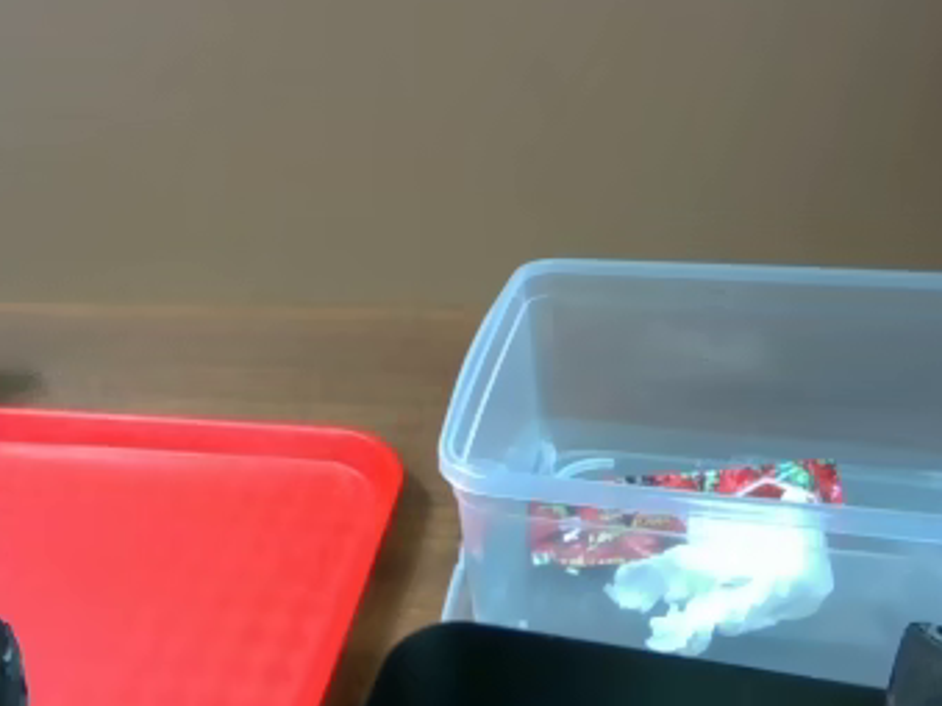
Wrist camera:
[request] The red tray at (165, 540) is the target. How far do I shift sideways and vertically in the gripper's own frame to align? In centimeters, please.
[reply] Shift 13.4 centimeters to the left and 18.4 centimeters down.
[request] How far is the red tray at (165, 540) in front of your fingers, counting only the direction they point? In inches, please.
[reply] Roughly 10.3 inches.
